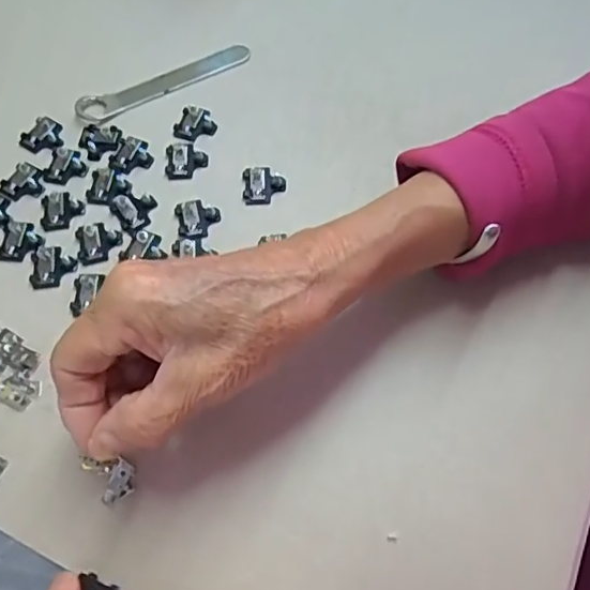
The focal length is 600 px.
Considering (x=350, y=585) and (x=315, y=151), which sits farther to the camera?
(x=315, y=151)

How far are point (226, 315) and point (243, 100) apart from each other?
0.694ft

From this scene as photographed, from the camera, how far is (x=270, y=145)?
36.5 centimetres

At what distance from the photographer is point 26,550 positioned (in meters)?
0.26

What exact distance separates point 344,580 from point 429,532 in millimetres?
42

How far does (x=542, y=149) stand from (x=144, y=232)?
0.20 metres

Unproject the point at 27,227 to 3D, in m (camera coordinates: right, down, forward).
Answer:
(-0.150, -0.038, 0.333)

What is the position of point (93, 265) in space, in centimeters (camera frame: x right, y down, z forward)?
(-11.0, -1.6, 32.4)

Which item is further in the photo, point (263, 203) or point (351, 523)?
point (263, 203)

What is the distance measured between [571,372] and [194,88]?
273mm

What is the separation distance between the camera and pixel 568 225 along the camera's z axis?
0.960ft

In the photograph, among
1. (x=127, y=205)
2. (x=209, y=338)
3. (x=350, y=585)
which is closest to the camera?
(x=209, y=338)

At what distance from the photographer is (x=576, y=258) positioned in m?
0.32

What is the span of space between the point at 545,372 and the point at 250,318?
16.7cm

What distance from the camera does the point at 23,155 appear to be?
36.0 centimetres

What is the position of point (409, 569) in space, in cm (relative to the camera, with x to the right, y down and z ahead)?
(4.8, 11.6, 25.4)

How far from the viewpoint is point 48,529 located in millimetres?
266

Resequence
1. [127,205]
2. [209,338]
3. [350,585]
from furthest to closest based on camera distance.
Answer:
[127,205] > [350,585] > [209,338]

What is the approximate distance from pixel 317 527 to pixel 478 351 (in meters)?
0.12

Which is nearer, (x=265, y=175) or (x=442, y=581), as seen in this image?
(x=442, y=581)

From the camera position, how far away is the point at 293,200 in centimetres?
34.4

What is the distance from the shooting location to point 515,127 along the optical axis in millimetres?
268

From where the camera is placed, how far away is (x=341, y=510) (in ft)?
0.87
